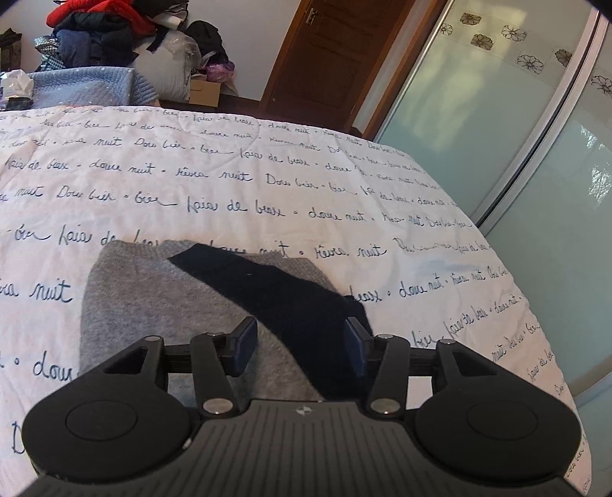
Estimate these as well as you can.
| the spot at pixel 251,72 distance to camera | 1887 mm. |
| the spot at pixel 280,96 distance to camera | 2093 mm. |
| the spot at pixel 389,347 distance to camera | 98 mm. |
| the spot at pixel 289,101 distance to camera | 2150 mm. |
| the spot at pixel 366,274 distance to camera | 321 mm. |
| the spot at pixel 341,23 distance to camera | 1699 mm. |
